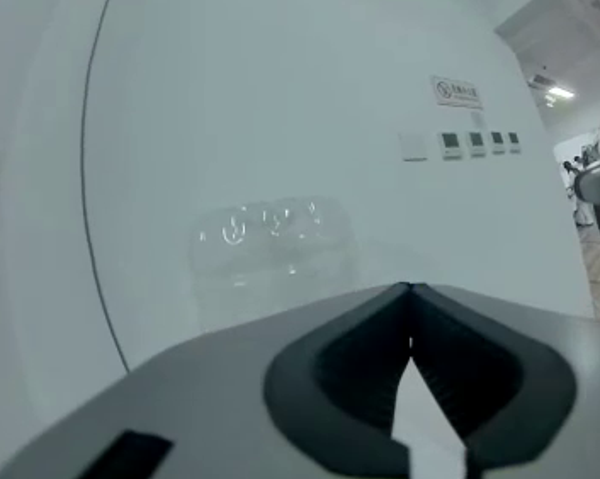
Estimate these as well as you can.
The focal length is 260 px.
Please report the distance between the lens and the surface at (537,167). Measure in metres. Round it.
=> I'd say 0.77 metres.
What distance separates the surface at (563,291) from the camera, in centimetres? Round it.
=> I'd say 76 centimetres.
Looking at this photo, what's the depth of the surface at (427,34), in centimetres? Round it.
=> It's roughly 68 centimetres from the lens.
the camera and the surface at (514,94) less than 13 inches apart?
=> no
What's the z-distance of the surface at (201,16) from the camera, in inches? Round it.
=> It's 21 inches away.
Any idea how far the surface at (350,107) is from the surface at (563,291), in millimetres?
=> I get 1174 millimetres.
